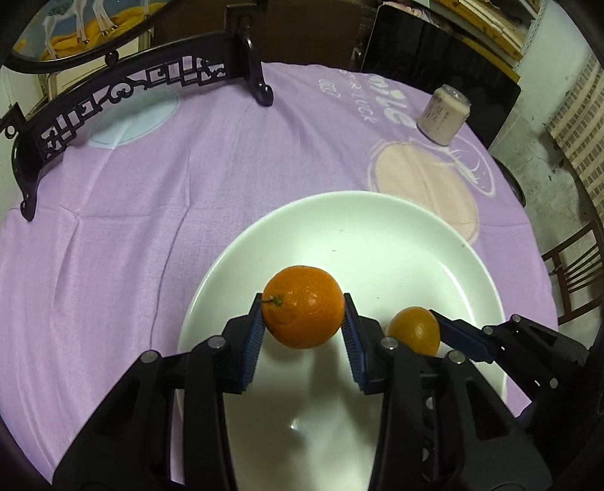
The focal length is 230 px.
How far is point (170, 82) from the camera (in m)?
0.22
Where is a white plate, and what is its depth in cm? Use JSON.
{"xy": [302, 428], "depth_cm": 11.3}
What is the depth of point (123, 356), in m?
0.11
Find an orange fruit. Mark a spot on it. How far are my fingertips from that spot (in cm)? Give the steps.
Where the fingertips would meet: at (301, 300), depth ≈ 13.1 cm
Orange fruit: at (302, 300), depth ≈ 9.5 cm
Forward = object depth - fingertip depth = 9.5 - 13.1 = -3.6 cm
Right of the fingertips ≈ 0.1 cm
Down from the fingertips ≈ -0.9 cm
Straight-line distance = √(forward² + right² + down²) = √((-3.6)² + 0.1² + (-0.9)²) = 3.7 cm
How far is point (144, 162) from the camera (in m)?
0.20
